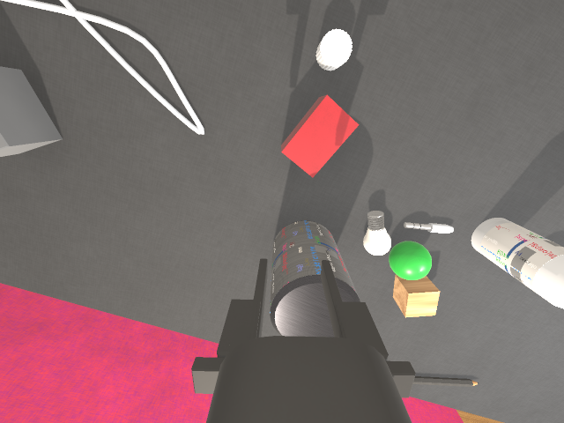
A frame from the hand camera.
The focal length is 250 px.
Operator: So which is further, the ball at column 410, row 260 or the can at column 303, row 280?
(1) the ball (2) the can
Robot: 1
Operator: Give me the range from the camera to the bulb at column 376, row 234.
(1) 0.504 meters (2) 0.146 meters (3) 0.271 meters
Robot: 3
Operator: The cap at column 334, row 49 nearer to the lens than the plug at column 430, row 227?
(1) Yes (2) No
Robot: 1
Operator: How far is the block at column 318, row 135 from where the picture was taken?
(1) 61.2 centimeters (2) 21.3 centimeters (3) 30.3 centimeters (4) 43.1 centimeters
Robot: 2
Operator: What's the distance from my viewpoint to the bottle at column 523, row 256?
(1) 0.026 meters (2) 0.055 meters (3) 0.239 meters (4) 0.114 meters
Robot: 3
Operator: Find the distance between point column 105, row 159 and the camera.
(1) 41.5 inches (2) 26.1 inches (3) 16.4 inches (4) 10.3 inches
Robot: 4
